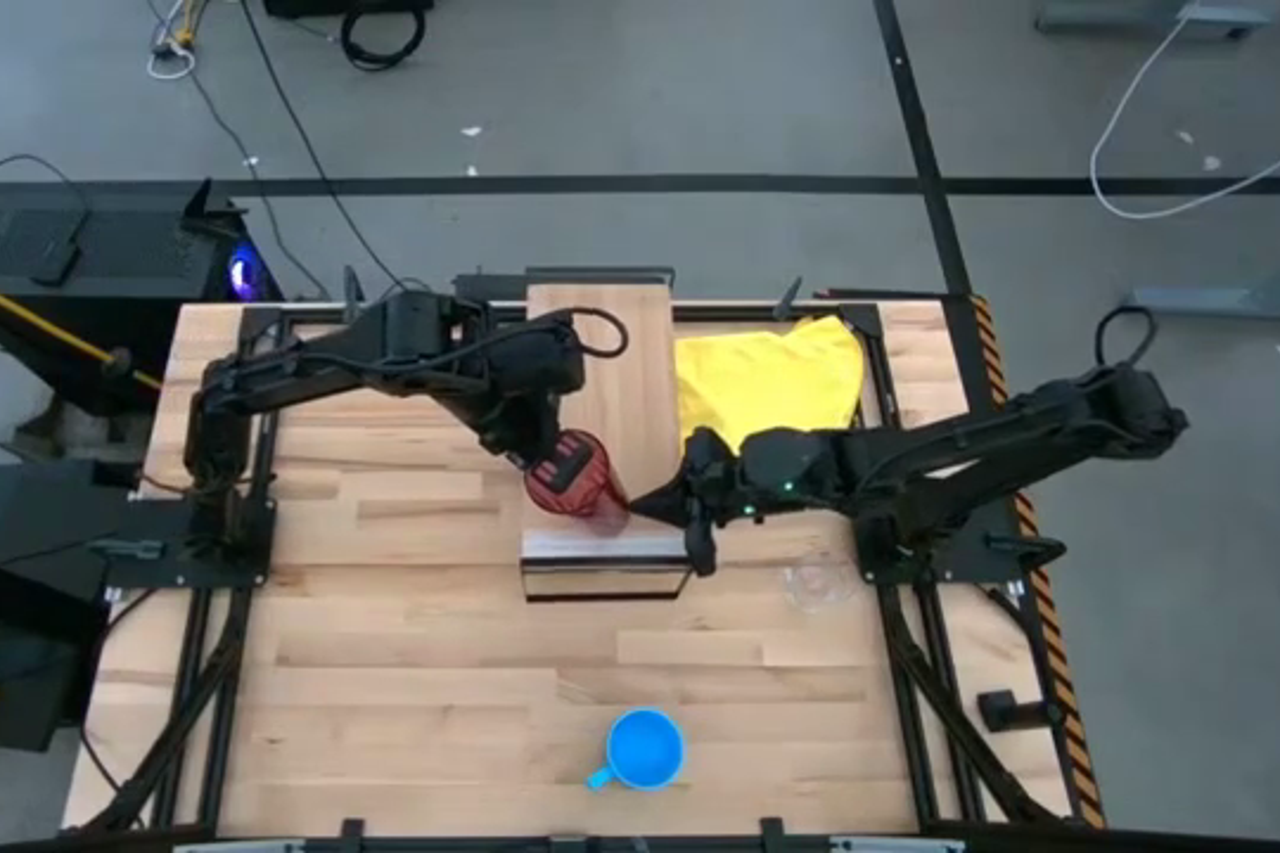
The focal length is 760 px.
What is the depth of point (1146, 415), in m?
0.693
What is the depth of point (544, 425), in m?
0.714
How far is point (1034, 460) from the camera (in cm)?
78.9
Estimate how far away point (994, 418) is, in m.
0.713
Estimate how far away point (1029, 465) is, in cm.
79.3
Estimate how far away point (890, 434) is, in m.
0.753
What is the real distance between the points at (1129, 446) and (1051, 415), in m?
0.075
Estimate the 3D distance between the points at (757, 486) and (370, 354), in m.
0.429
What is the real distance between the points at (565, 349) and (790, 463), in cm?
25.6
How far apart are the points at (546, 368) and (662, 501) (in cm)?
30.3
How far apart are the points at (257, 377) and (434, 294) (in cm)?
16.3
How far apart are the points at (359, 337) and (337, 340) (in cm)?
2.5
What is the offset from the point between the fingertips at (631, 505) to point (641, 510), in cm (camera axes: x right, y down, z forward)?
1.0, 0.5, -0.9
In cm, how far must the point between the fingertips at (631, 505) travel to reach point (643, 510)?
1.7
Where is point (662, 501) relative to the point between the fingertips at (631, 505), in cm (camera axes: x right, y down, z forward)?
3.1, -0.9, -3.2
